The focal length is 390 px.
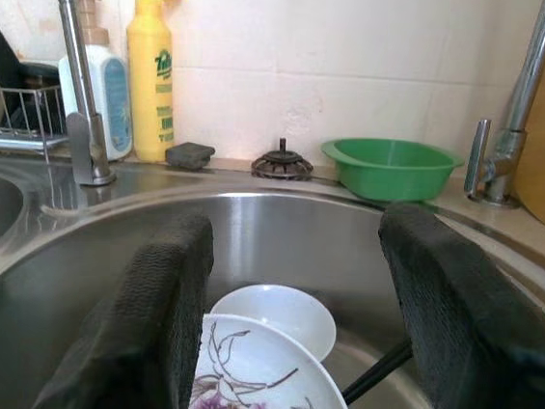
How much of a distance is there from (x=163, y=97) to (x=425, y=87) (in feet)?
1.079

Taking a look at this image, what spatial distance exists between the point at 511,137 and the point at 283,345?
12.64 inches

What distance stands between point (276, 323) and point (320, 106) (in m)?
0.276

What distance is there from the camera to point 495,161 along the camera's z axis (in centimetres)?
41.5

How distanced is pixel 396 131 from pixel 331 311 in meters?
0.249

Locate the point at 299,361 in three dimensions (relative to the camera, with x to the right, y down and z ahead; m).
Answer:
(0.020, 0.117, 0.295)

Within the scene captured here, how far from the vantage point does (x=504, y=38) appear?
46.1 cm

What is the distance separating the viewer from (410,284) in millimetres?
82

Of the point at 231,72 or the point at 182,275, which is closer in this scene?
the point at 182,275

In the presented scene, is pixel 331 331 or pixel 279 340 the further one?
pixel 331 331

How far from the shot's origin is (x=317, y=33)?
474 millimetres

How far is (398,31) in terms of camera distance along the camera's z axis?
46.8 centimetres

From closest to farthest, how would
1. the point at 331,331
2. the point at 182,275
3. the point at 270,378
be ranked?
the point at 182,275, the point at 270,378, the point at 331,331

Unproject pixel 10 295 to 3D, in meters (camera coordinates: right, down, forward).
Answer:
(-0.183, 0.064, 0.270)

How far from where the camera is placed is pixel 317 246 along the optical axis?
430 millimetres

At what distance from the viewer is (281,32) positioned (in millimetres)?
475

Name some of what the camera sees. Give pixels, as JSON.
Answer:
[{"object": "small white bowl", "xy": [274, 317]}]

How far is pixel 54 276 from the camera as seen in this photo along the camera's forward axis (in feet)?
1.029
